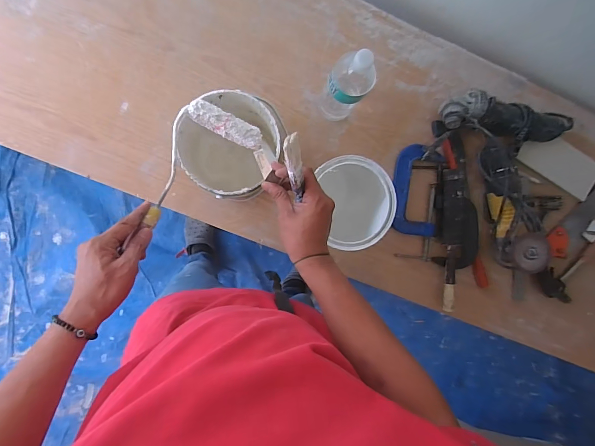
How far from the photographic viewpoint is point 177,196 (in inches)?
30.25

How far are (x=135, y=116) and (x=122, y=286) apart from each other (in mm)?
468

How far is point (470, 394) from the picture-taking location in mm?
1533

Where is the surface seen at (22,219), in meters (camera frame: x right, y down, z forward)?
(-1.045, -0.015, 1.319)

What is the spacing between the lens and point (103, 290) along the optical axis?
1.369 ft

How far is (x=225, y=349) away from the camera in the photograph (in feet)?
0.99

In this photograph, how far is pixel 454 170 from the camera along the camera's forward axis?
794 millimetres

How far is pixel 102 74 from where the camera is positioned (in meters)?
0.74

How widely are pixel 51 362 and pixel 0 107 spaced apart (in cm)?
63.6

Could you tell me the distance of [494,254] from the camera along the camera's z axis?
0.82 meters

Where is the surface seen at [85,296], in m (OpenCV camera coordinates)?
(-0.253, 0.088, 0.412)

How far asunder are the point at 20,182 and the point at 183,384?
1470 millimetres

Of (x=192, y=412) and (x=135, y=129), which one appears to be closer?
(x=192, y=412)

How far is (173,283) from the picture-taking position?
706 mm

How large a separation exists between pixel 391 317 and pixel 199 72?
1156mm

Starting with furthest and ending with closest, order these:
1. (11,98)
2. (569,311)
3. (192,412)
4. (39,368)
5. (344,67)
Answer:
1. (569,311)
2. (11,98)
3. (344,67)
4. (39,368)
5. (192,412)

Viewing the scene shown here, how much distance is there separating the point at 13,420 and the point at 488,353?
1674mm

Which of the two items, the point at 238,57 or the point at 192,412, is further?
the point at 238,57

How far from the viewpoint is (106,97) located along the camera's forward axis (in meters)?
0.75

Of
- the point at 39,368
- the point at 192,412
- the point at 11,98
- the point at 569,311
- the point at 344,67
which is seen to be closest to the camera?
the point at 192,412

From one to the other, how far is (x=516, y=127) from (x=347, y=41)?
0.42m

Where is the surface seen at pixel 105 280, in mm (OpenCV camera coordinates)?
(-232, 70, 419)

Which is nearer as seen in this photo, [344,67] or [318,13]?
[344,67]
